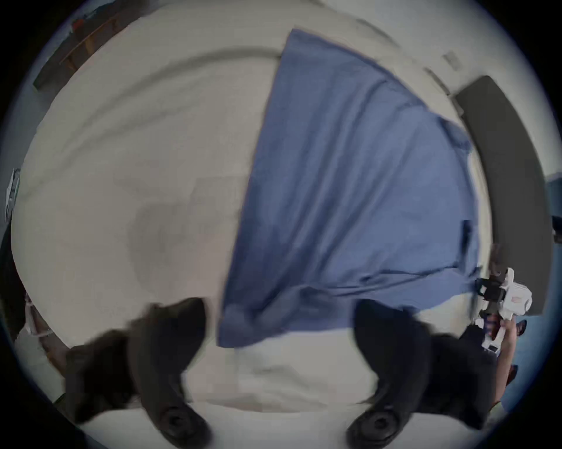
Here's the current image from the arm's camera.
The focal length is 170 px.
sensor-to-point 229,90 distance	0.134 metres
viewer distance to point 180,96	0.121 metres
